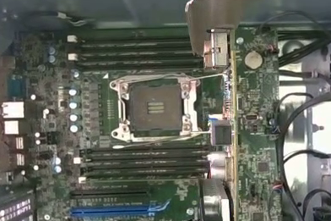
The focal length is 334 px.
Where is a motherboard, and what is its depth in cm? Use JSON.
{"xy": [145, 174], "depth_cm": 38.2}
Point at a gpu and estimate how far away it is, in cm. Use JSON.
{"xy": [221, 215], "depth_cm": 13.1}
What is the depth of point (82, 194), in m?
0.38
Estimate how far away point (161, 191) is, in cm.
38.5
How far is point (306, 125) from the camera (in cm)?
40.0
